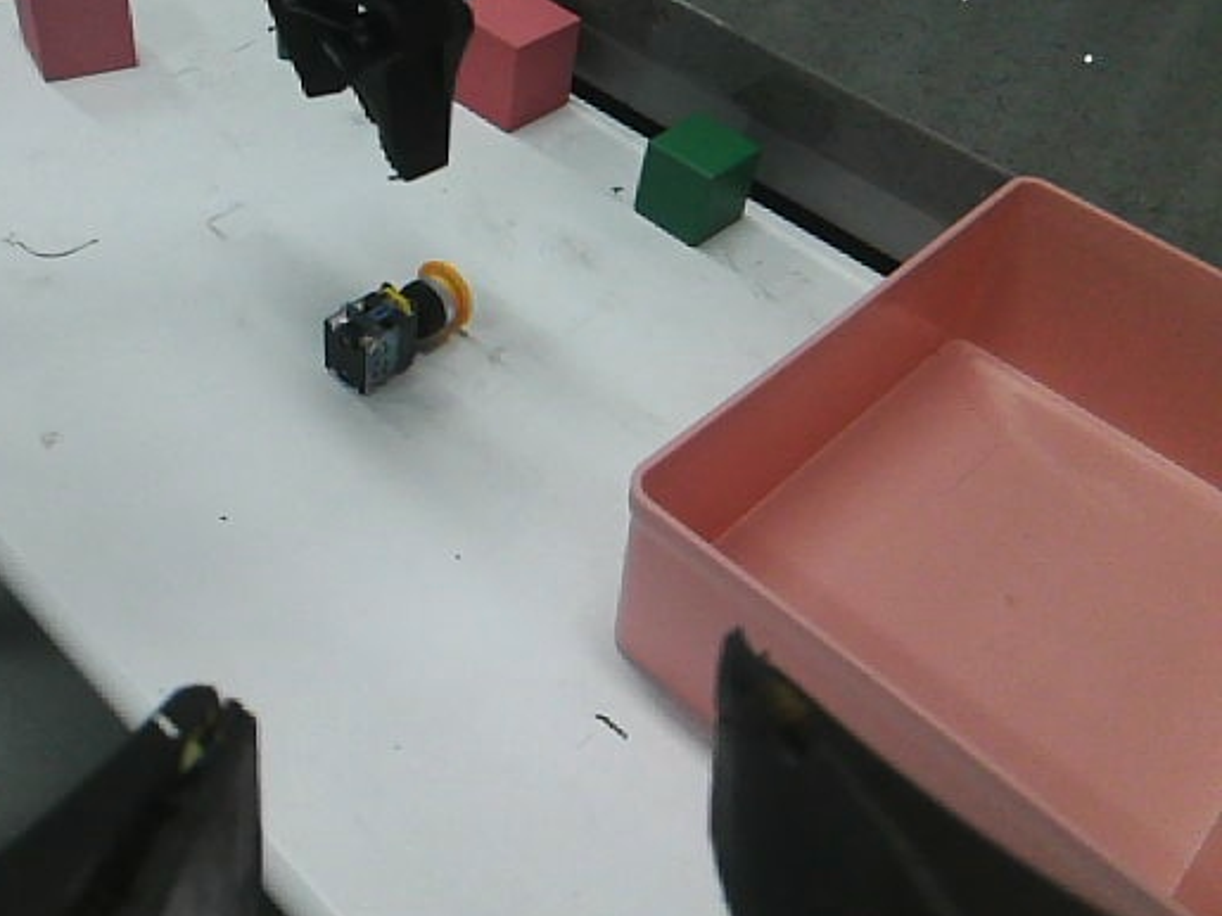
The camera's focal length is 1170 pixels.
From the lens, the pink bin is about 0.558 m away.
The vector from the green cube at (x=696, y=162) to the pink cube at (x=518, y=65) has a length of 0.136 m.
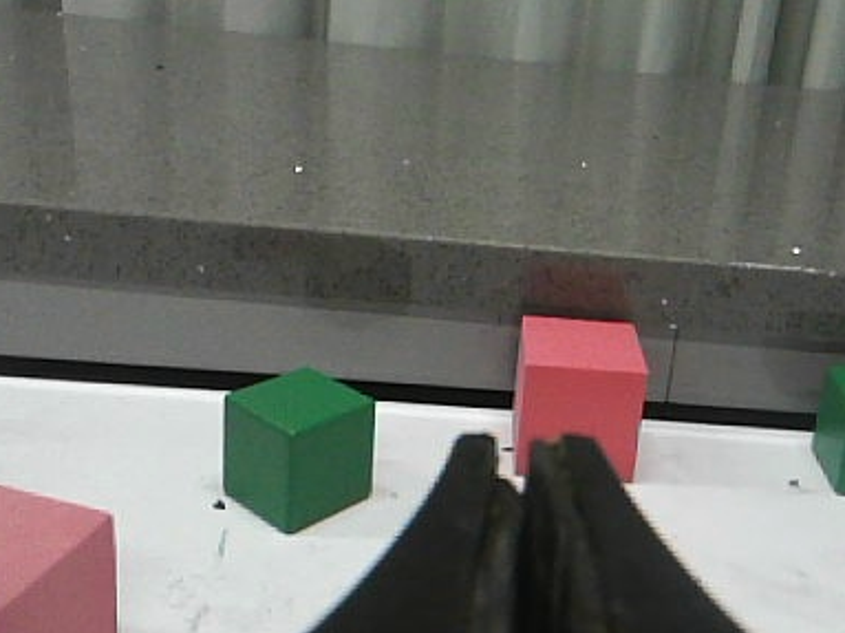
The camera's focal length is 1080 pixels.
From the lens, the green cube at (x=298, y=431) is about 0.449 m away.
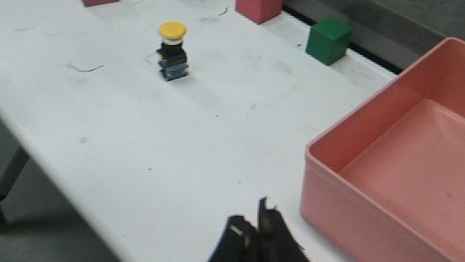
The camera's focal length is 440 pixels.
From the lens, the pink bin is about 0.537 m away.
